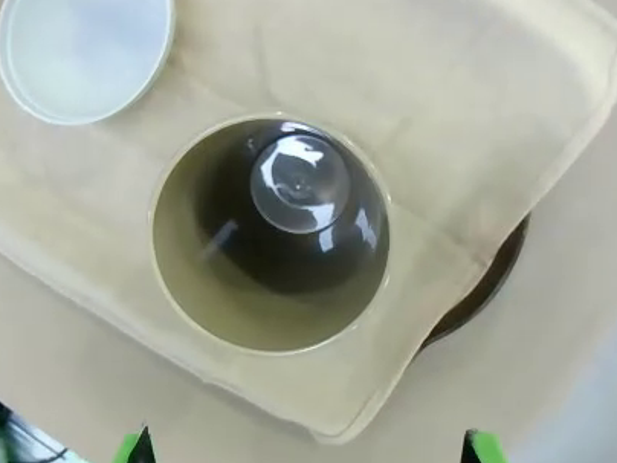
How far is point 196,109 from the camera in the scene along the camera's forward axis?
1.084 feet

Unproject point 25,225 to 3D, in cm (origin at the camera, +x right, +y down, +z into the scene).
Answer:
(-19.5, -0.8, 34.8)

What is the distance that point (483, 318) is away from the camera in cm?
35.8

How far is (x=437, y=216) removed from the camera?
333mm

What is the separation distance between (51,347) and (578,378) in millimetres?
396

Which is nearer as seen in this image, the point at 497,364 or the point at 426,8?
the point at 426,8

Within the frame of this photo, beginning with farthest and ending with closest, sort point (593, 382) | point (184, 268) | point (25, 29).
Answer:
point (593, 382) → point (25, 29) → point (184, 268)

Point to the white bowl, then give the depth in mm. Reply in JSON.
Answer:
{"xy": [84, 25], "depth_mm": 314}

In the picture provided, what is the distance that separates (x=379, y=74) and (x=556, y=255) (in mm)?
166

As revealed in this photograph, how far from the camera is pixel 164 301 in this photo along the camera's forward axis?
354mm

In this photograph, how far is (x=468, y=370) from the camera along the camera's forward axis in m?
0.37

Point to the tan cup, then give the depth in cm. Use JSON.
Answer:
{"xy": [205, 268], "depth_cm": 23.8}

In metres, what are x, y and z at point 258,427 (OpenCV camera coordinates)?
(-0.036, 0.143, 0.387)

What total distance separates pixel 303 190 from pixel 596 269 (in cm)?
20.7

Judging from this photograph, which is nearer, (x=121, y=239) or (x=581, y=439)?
(x=121, y=239)

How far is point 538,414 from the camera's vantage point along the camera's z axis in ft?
1.21

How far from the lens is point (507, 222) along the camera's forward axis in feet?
1.07

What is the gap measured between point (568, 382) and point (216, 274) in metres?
0.27

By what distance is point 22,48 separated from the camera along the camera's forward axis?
11.67 inches
